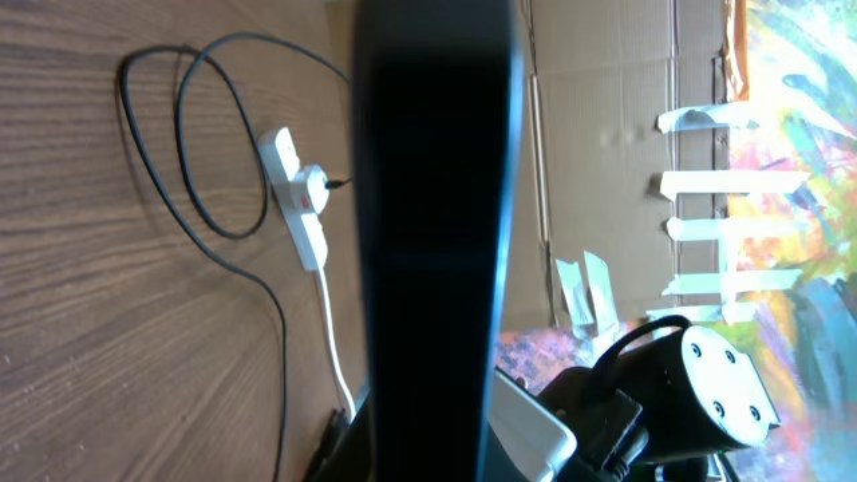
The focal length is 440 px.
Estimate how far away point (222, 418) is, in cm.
38.8
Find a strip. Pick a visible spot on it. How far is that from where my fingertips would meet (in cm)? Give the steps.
Where the fingertips would meet: at (425, 395), depth ≈ 9.5 cm
Strip: at (679, 181), depth ≈ 101.7 cm
Ahead = object depth - fingertip depth = 101.7 - 9.5 = 92.2 cm
Right of the fingertips ≈ 58.9 cm
Down from the fingertips ≈ -17.6 cm
Total distance = √(ahead² + right² + down²) = √(92.2² + 58.9² + (-17.6)²) = 110.8 cm
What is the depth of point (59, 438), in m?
0.23
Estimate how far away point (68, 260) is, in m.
0.25
